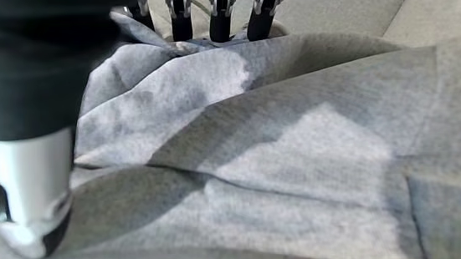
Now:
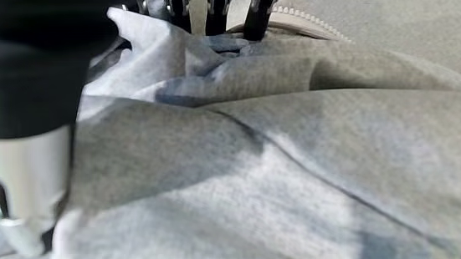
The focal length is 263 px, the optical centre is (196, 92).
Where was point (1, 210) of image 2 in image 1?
on the gripper
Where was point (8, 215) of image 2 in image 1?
on the gripper
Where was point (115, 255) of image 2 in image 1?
out of view
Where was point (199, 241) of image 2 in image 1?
out of view
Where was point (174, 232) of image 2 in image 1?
out of view
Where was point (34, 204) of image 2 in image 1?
on the gripper
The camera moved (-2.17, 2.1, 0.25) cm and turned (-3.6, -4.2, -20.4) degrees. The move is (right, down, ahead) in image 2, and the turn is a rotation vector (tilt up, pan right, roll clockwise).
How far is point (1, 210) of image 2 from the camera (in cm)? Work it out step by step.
Same point in image 1: it moves with the camera, so can't triangulate
Depth by eye ≈ 7.1 cm
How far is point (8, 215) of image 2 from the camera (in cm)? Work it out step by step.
Same point in image 1: it moves with the camera, so can't triangulate
Depth by eye ≈ 7.3 cm
